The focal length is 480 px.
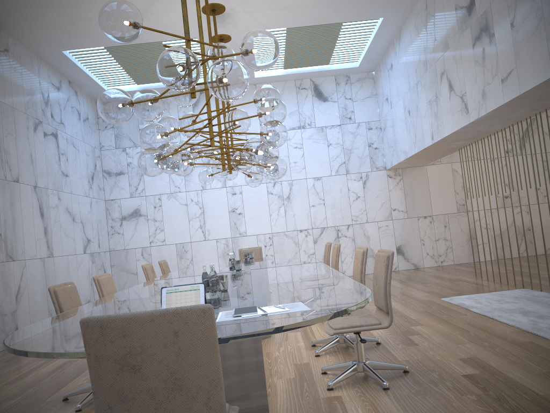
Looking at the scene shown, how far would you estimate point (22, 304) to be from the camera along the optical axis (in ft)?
24.5

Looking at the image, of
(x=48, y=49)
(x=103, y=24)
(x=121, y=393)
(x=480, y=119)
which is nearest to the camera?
(x=121, y=393)

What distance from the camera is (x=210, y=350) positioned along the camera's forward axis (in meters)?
1.79

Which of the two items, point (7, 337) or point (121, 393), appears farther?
point (7, 337)

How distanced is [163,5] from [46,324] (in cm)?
607

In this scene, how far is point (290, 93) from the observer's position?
11931 millimetres

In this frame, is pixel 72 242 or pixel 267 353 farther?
pixel 72 242

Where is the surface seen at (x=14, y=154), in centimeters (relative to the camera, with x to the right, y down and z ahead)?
(-421, -84, 770)

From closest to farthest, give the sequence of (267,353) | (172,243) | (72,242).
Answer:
(267,353) → (72,242) → (172,243)

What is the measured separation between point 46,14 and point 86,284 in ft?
17.5

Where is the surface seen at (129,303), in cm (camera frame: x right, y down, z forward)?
(-107, 71, 348)

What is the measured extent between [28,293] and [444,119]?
24.0 ft

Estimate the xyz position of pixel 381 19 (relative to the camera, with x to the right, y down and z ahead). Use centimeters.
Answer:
(202, -354, 902)

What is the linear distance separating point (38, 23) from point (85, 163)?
3.67 m

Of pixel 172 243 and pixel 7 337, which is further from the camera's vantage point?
pixel 172 243

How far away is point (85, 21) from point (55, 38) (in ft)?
2.86

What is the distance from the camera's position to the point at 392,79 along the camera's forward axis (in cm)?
1044

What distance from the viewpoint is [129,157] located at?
11803mm

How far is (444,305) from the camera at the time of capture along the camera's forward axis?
6501mm

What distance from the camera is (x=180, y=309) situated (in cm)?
174

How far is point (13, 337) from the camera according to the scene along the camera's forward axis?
98.1 inches

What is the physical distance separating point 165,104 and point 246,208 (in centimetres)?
330

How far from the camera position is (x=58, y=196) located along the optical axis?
9154 millimetres
